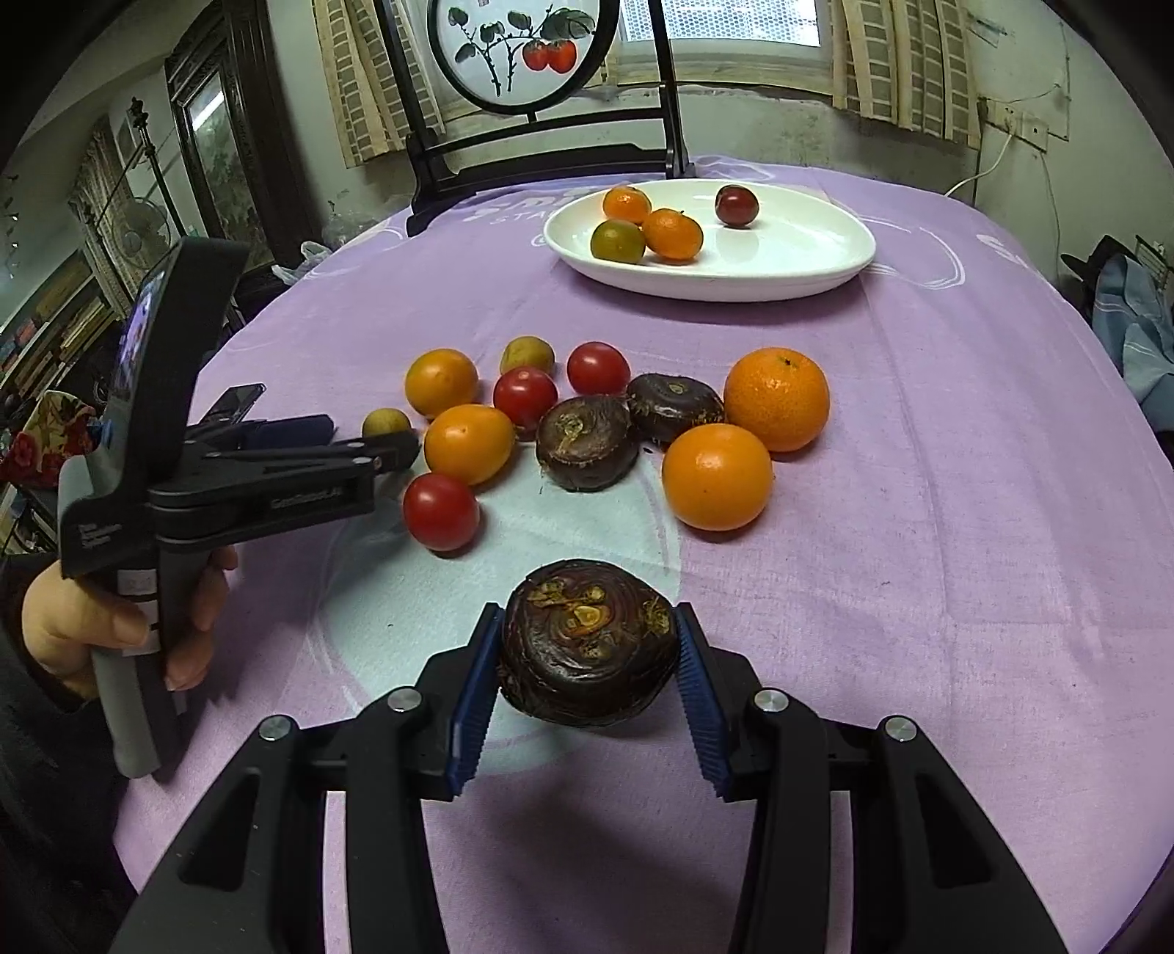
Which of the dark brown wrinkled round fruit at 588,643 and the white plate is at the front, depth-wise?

The dark brown wrinkled round fruit.

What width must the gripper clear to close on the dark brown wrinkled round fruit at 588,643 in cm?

Approx. 4.2 cm.

